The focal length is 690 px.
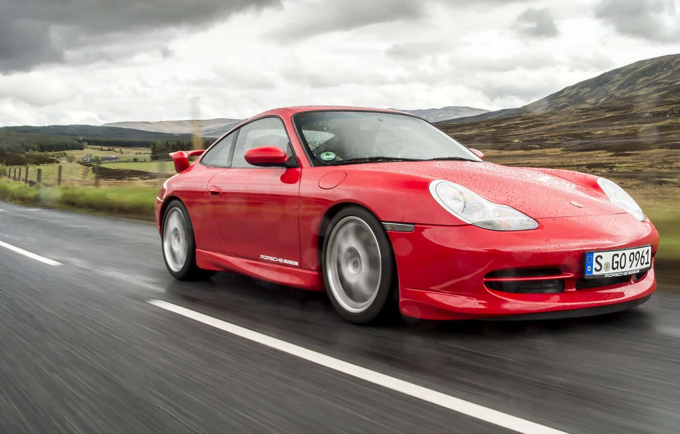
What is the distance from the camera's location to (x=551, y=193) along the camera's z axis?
152 inches

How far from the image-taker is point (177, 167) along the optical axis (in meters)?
6.16

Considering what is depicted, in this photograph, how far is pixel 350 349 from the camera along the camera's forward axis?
345 centimetres

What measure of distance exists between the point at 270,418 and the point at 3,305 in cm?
307

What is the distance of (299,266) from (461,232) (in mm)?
1230

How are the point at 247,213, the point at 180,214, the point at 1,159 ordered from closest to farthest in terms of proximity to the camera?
1. the point at 247,213
2. the point at 180,214
3. the point at 1,159

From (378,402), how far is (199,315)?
1992mm

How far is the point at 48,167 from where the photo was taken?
35.8 meters

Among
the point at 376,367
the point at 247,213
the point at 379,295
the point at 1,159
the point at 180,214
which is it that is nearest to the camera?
the point at 376,367

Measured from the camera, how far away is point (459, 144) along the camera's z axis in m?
5.20

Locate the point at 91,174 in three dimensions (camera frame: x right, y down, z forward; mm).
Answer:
(-10159, -1723, 28141)

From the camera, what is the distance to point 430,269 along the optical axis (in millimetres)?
3467

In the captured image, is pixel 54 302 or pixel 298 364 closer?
pixel 298 364

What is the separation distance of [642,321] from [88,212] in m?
13.7

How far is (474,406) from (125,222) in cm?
1025

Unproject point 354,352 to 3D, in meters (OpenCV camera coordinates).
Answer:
(0.07, 0.67, 3.40)

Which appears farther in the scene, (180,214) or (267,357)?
(180,214)

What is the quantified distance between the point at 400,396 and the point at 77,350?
1.81m

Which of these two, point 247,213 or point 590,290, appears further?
point 247,213

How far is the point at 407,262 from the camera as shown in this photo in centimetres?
355

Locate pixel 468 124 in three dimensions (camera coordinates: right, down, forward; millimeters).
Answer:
(10176, -7315, 54312)

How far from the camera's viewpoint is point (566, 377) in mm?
2947

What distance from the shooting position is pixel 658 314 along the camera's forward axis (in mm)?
4090
